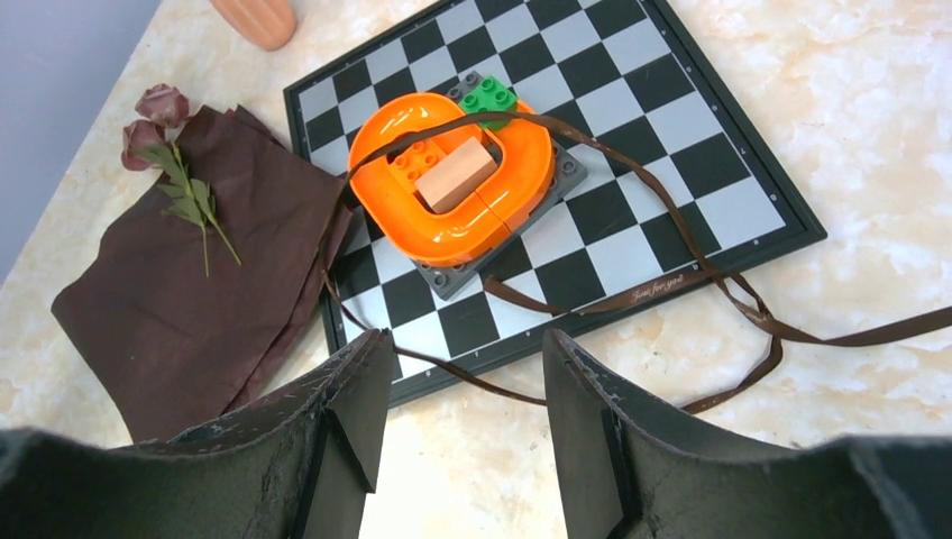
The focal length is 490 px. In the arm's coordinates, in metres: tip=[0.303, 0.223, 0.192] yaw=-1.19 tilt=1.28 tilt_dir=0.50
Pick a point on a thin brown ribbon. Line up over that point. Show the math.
Thin brown ribbon: pixel (666, 285)
Spot straight below the gripper: (563, 406)
Offset right in the picture ≈ 0.068 m
Offset up in the picture ≈ 0.059 m
Picture right, in the arm's axes = (cos(yaw), sin(yaw)) = (cos(-1.19), sin(-1.19)) = (0.372, -0.928)
Picture up, in the arm's axes = (-sin(yaw), cos(yaw)) = (0.928, 0.372)
Move = offset right * picture right + offset up * picture up = 0.068 * (0.372, -0.928) + 0.059 * (0.928, 0.372) = (0.080, -0.041) m
Target = tip + move = (0.303, 0.223) + (0.080, -0.041) = (0.383, 0.182) m
Distance to move = sqrt(0.080^2 + (-0.041)^2) = 0.090 m
Already lined up (within 0.02 m)? 0.090 >= 0.02, so no
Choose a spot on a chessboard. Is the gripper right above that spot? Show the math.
Chessboard: pixel (600, 61)
Spot straight below the gripper: (563, 406)
Offset right in the picture ≈ 0.047 m
Offset up in the picture ≈ 0.234 m
Picture right, in the arm's axes = (cos(yaw), sin(yaw)) = (cos(-1.19), sin(-1.19)) = (0.372, -0.928)
Picture up, in the arm's axes = (-sin(yaw), cos(yaw)) = (0.928, 0.372)
Move = offset right * picture right + offset up * picture up = 0.047 * (0.372, -0.928) + 0.234 * (0.928, 0.372) = (0.235, 0.043) m
Target = tip + move = (0.303, 0.223) + (0.235, 0.043) = (0.538, 0.266) m
Distance to move = sqrt(0.235^2 + 0.043^2) = 0.239 m
Lined up (within 0.02 m)? 0.239 >= 0.02, so no
